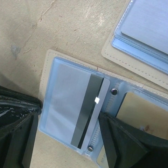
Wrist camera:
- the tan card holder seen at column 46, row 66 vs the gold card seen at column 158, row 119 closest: gold card
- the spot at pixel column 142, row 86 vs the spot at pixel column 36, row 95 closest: spot at pixel column 142, row 86
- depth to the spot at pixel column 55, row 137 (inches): 7
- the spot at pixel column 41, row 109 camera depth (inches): 7
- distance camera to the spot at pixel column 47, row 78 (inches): 7
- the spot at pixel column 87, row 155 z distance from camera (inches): 7
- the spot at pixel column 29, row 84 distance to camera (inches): 7
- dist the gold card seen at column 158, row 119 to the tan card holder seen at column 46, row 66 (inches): 5
